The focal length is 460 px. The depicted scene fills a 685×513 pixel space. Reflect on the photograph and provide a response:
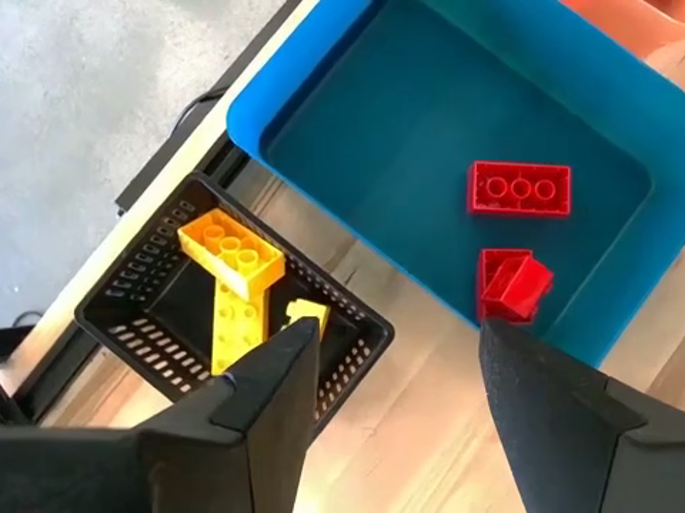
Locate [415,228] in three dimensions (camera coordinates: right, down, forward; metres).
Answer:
(0.052, -0.019, 0.324)

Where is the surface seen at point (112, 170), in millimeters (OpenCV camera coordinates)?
(-600, -225, 1233)

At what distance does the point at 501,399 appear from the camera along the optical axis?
3.55 inches

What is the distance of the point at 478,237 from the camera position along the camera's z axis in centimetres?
32.2

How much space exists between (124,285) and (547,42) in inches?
12.39

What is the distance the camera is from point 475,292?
31.6 centimetres

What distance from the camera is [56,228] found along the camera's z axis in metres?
1.226

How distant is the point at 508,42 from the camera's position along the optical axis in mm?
322

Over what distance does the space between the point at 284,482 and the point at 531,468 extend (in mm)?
43

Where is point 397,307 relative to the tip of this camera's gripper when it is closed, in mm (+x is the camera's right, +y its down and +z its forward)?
(23, 15, 212)

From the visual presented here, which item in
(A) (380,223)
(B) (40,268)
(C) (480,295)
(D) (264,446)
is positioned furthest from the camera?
(B) (40,268)

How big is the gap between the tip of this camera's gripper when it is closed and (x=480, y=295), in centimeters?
21.0

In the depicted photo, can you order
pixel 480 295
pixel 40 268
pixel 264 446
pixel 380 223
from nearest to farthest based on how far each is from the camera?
1. pixel 264 446
2. pixel 480 295
3. pixel 380 223
4. pixel 40 268

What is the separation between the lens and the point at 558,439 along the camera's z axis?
6.9cm

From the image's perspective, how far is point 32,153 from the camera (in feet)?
4.104

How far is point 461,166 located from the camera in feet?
1.072

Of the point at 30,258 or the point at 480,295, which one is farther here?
the point at 30,258

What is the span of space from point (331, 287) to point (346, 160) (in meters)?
0.103

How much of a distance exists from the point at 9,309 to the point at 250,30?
959 mm

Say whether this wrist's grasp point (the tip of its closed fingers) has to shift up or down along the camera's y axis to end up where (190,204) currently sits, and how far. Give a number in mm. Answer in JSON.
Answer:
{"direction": "up", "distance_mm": 53}

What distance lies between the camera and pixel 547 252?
1.047 feet

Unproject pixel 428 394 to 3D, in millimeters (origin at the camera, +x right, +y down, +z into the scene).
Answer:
(60, 95, 314)

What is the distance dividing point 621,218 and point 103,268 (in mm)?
367

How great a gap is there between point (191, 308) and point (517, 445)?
0.274 metres

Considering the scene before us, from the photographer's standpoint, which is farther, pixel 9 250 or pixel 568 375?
pixel 9 250

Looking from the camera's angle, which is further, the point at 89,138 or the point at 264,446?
the point at 89,138

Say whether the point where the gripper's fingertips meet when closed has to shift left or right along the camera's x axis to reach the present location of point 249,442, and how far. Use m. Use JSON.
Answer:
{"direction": "left", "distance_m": 0.028}
